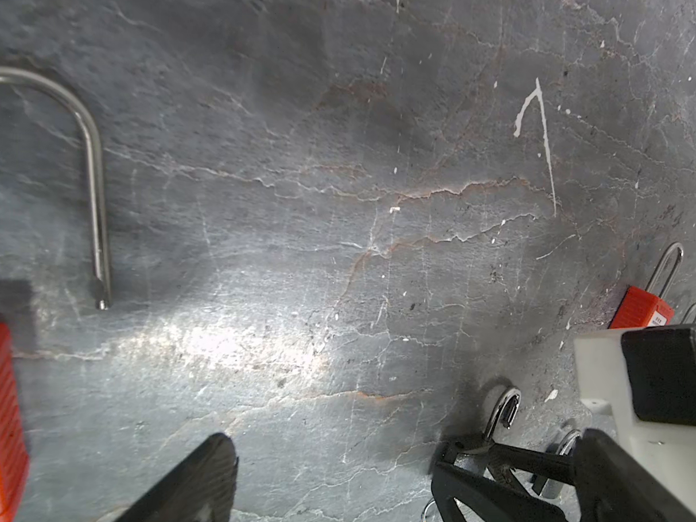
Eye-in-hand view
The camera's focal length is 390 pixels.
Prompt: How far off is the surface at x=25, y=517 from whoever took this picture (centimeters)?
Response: 13.6 centimeters

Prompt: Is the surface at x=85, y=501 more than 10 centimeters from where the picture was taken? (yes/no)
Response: yes

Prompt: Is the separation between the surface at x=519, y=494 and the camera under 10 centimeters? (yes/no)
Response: no

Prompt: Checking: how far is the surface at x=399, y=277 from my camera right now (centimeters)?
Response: 16.3 centimeters

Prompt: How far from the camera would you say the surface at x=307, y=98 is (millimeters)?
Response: 124 millimeters

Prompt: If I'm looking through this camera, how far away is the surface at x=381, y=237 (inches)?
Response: 6.0 inches

